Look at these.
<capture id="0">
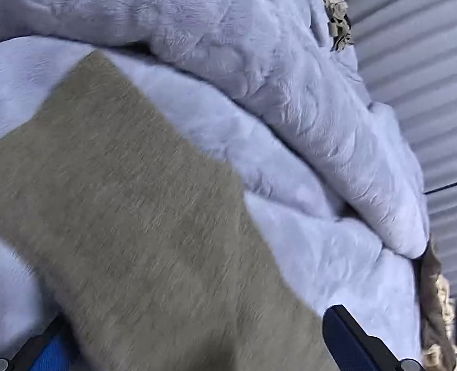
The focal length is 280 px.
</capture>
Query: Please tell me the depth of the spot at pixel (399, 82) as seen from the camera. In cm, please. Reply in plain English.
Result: That's 137.7 centimeters.
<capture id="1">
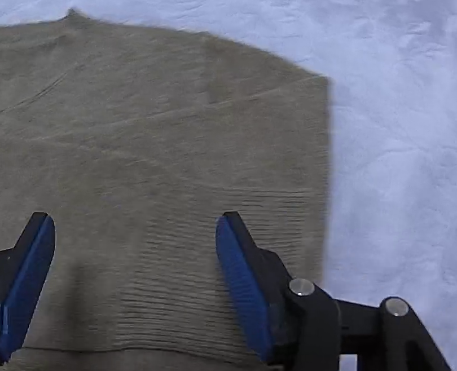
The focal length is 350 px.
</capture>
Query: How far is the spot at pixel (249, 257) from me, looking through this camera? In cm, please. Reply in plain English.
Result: It's 9.9 centimeters away.
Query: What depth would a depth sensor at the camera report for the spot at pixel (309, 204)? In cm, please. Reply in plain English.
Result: The spot at pixel (309, 204) sits about 16.4 centimeters away.
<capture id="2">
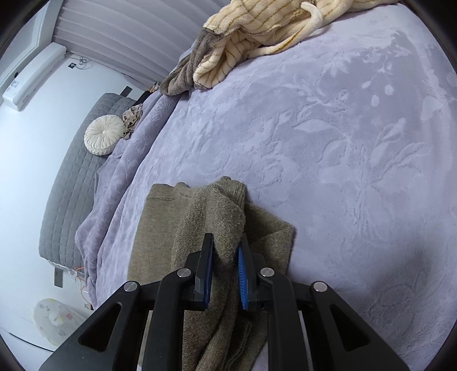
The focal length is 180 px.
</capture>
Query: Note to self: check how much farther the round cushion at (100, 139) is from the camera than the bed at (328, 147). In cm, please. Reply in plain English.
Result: 93.8 centimeters, approximately.
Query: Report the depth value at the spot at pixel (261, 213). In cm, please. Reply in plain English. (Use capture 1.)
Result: The spot at pixel (261, 213) sits about 16.1 centimeters away.
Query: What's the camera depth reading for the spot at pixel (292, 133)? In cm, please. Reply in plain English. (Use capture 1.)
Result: Close to 18.0 centimeters.
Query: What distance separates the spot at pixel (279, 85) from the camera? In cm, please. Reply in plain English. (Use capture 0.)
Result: Maybe 13.3 centimeters.
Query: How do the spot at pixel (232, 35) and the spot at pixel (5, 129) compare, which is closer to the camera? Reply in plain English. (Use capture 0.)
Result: It looks like the spot at pixel (5, 129) is nearer.
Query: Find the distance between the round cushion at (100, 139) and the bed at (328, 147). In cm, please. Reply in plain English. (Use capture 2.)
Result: It comes to 144.6 centimeters.
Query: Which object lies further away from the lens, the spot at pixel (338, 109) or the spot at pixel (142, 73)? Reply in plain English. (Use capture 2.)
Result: That would be the spot at pixel (142, 73).
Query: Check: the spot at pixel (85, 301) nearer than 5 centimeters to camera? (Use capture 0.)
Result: No
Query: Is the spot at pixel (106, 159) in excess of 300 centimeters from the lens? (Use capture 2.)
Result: No
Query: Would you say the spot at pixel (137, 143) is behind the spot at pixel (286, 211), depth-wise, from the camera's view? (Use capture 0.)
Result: No
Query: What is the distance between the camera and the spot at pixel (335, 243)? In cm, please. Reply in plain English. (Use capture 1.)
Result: About 16.9 centimeters.
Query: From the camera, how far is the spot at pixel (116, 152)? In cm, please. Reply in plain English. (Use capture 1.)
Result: I'd estimate 17.5 centimeters.
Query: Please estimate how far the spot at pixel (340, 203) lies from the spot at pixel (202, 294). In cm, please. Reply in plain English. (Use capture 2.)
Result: Straight line: 10.0 centimeters.
